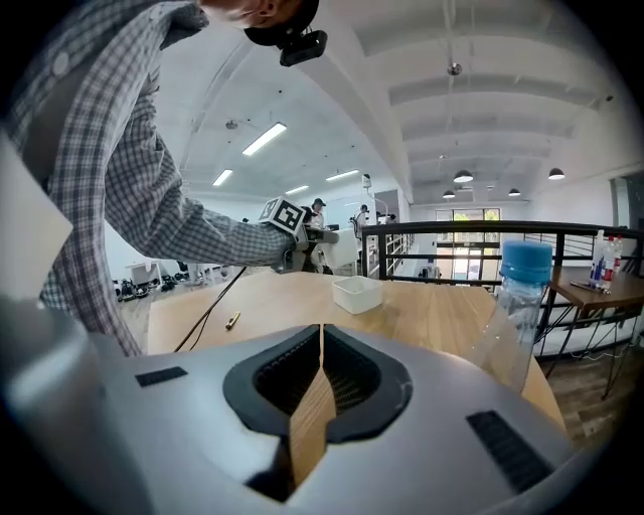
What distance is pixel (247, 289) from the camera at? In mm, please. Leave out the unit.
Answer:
681
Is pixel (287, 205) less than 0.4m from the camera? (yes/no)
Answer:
yes
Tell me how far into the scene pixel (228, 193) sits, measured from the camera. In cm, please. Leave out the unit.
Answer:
516.3
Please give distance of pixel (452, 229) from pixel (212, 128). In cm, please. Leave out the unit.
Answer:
454.9
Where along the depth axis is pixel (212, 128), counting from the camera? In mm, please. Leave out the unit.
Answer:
2406
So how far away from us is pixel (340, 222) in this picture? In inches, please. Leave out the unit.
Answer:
227.1
